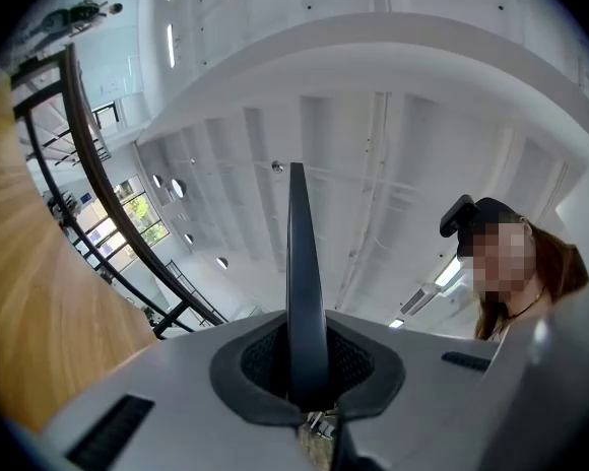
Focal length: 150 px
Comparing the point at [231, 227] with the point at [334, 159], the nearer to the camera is the point at [334, 159].
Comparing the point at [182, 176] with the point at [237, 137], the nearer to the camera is the point at [237, 137].
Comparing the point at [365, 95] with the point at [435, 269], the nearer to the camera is the point at [365, 95].
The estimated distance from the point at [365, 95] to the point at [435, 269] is 3.2 metres.
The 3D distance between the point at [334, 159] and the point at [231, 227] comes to 4.5 metres.
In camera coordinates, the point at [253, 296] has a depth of 5.8 metres.
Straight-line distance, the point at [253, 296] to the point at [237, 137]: 5.5 metres.
